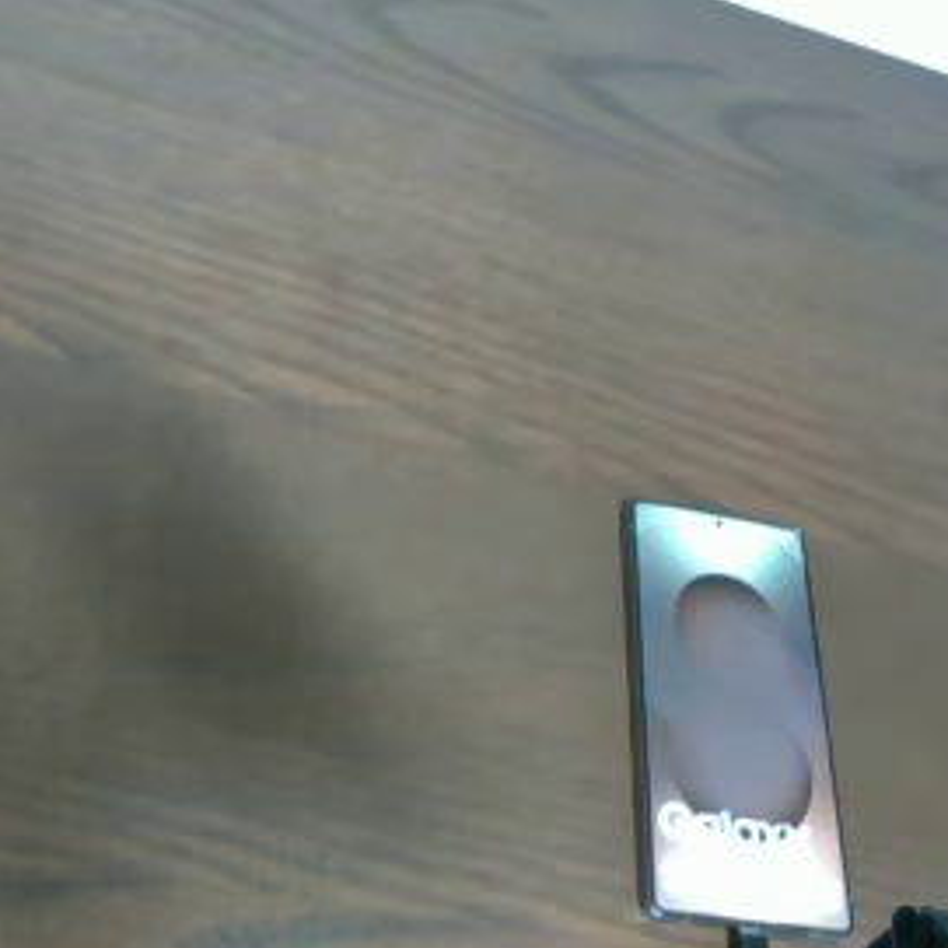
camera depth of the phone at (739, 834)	398 millimeters
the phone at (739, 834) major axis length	161 millimeters
